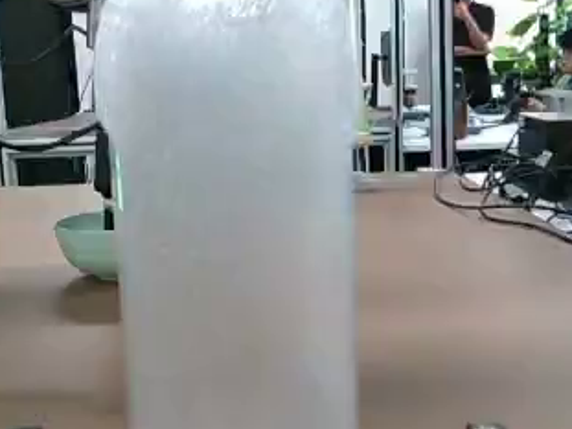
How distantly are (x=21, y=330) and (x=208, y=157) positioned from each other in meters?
0.427

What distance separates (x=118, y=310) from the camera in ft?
2.045

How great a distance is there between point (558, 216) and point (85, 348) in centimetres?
66.4

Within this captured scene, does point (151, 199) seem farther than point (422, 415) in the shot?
No

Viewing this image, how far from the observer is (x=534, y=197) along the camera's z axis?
1038 mm

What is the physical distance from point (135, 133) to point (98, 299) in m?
0.472

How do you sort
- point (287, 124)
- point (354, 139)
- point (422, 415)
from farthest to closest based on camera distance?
point (422, 415) > point (354, 139) > point (287, 124)

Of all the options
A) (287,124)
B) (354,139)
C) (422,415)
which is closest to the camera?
(287,124)

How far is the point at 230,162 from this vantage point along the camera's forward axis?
0.210 m

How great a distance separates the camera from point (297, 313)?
0.732 feet

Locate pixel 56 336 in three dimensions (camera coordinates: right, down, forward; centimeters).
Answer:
(-17.9, 9.4, 56.3)

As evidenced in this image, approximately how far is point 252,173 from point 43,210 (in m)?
1.023

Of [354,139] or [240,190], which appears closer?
[240,190]

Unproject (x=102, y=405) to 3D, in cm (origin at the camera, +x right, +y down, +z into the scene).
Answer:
(-11.0, 11.4, 43.5)

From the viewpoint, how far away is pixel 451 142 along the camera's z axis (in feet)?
4.448

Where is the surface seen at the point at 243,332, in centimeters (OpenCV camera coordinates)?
(-1.3, 3.6, 22.0)

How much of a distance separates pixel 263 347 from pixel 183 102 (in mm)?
78

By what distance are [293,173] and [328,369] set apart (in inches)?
2.58

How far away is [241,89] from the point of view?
0.206 meters

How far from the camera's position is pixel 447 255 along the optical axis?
2.548 feet

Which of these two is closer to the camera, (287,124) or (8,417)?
(287,124)

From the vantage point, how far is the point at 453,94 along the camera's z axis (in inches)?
52.67

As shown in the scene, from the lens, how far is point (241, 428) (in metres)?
0.225
